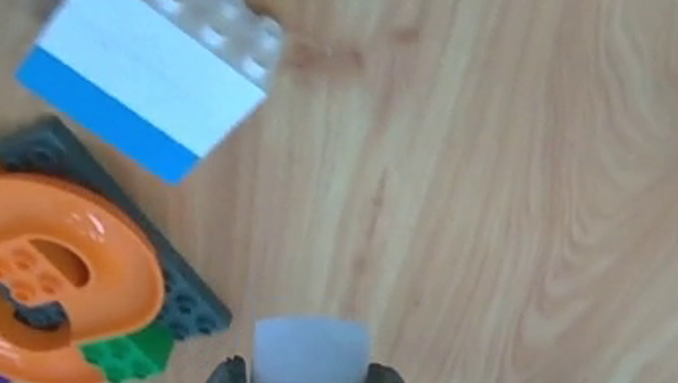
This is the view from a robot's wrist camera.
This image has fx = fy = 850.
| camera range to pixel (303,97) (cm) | 30.7 |
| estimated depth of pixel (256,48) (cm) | 27.5 |
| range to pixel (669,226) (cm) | 32.1 |
